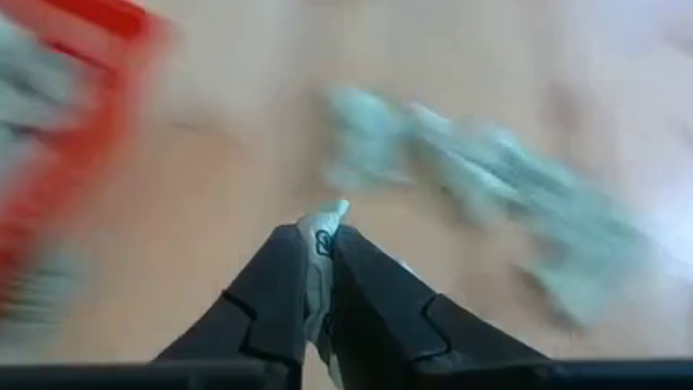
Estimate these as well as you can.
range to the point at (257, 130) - 21.9 centimeters
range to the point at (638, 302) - 22.6 centimeters
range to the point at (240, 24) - 24.9 centimeters
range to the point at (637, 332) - 21.8 centimeters
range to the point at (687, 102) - 30.2 centimeters
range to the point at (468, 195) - 22.2 centimeters
